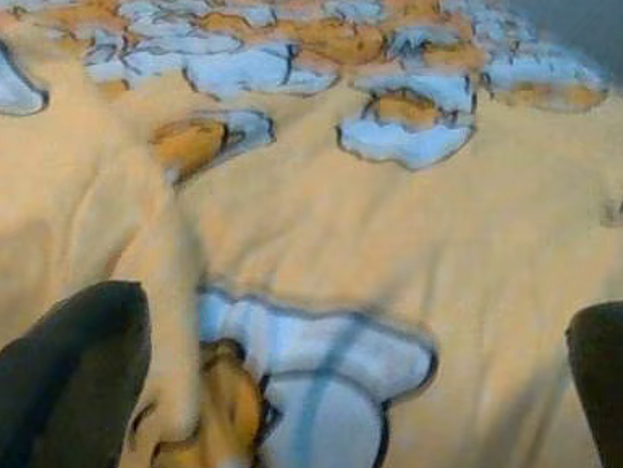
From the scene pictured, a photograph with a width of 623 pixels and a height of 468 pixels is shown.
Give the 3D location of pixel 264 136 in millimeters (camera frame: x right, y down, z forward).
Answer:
(-41, -83, 574)

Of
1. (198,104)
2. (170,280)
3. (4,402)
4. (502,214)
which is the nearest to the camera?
(4,402)

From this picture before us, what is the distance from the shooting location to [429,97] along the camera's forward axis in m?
0.70

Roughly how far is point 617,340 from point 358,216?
0.38 m

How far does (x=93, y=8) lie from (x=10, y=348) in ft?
3.54

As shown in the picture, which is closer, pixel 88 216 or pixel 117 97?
pixel 88 216

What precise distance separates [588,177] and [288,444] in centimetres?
35.8

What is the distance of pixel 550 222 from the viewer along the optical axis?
481 millimetres

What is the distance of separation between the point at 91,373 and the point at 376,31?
0.98 m

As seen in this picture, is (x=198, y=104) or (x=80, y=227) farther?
(x=198, y=104)

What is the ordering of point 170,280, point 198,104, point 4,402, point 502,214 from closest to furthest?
point 4,402 < point 170,280 < point 502,214 < point 198,104

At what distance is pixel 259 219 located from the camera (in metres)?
0.46

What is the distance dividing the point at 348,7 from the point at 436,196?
759mm

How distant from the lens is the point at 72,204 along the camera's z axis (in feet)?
1.22

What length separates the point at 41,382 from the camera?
0.227 ft

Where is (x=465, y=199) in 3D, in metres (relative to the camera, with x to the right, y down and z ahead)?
(0.116, -0.025, 0.500)

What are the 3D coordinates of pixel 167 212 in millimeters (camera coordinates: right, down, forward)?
(-84, -12, 382)

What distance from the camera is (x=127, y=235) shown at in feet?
1.21

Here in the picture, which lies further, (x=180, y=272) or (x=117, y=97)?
(x=117, y=97)

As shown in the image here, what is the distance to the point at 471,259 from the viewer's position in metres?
0.43

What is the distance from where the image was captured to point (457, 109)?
0.68 meters

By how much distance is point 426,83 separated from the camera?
742 millimetres

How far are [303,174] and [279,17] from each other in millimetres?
618
